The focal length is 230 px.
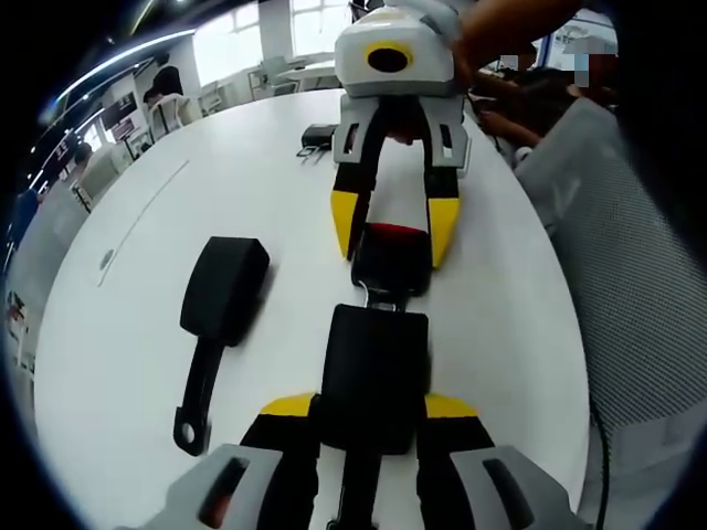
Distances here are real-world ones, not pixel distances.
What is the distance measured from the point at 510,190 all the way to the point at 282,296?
278mm

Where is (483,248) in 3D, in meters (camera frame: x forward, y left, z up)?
(0.179, -0.099, 0.030)

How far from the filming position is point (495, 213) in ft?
0.67

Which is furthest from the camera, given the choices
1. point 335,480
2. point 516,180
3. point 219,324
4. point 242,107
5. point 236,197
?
point 242,107

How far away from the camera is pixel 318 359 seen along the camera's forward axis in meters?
0.13

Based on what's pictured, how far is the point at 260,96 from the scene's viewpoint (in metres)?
2.70

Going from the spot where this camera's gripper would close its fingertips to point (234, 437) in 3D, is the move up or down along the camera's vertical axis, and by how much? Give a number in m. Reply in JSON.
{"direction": "down", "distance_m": 0.036}

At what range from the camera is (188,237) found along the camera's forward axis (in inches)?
7.61

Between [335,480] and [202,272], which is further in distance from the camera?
[202,272]

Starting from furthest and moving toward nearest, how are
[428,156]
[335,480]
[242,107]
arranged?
1. [242,107]
2. [428,156]
3. [335,480]

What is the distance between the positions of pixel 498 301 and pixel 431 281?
5.4cm

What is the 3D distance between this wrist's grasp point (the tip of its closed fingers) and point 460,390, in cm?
5.4

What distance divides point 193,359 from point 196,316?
0.097ft

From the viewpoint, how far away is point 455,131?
0.416 ft

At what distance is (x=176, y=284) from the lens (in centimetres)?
16.3

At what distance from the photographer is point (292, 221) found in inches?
7.72

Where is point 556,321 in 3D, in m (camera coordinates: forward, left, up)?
(0.142, -0.154, -0.030)

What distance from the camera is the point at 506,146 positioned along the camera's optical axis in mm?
611

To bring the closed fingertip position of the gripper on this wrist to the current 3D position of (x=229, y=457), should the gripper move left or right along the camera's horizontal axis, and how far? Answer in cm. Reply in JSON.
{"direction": "left", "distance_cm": 4.6}

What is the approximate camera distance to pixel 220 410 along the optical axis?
11.3 cm

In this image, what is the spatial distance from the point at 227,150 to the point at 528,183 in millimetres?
483

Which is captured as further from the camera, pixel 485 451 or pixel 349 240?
pixel 349 240

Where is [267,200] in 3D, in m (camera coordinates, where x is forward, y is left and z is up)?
(0.215, 0.101, 0.087)

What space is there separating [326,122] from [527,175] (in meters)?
0.34

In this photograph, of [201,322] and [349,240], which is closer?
[201,322]

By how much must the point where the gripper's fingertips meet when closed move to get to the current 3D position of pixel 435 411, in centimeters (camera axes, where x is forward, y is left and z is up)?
(-3.1, -2.6, 0.6)

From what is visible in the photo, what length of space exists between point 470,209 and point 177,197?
0.39 m
